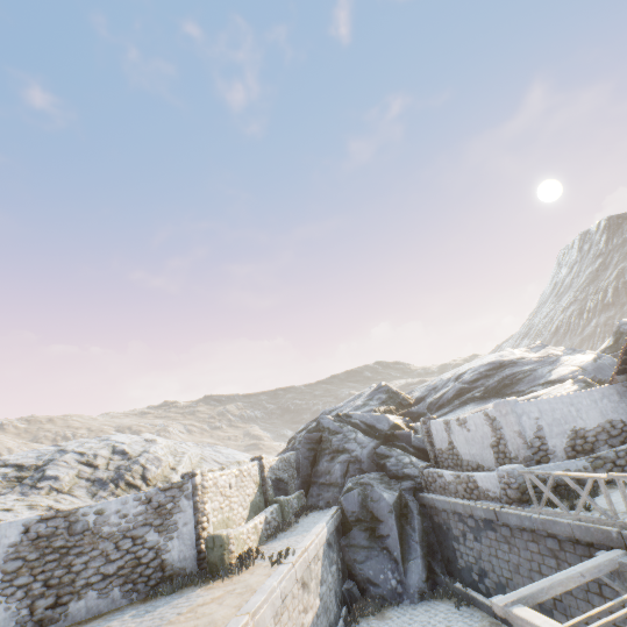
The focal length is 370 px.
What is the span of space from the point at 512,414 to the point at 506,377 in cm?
1559

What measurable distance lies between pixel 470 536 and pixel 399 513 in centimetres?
393

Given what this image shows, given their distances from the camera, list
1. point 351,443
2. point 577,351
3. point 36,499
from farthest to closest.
point 577,351 > point 351,443 > point 36,499

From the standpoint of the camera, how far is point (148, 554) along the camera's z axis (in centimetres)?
1234

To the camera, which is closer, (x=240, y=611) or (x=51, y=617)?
(x=240, y=611)

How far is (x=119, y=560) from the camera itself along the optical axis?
39.5ft

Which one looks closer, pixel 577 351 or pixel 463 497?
pixel 463 497

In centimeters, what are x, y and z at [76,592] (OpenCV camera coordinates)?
(-677, 806, 1146)

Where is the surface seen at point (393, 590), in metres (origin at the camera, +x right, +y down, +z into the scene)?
(3.33, 11.25, 15.35)

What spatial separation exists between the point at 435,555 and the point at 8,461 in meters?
22.5

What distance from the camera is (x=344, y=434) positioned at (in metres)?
21.6

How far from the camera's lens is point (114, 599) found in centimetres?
1167

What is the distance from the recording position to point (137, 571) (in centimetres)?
1209

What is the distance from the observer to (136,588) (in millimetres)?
11946

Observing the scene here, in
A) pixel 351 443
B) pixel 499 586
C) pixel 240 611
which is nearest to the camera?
pixel 240 611

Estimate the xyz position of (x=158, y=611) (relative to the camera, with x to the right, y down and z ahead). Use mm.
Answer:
(-4048, 7917, 10439)

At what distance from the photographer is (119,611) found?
11264 millimetres

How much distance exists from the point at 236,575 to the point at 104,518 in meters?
4.51

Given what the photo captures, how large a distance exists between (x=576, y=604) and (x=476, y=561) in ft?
14.6

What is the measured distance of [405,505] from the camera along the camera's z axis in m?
17.3

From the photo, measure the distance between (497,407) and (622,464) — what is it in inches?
162

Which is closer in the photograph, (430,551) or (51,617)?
(51,617)

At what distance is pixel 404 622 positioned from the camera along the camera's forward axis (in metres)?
13.5
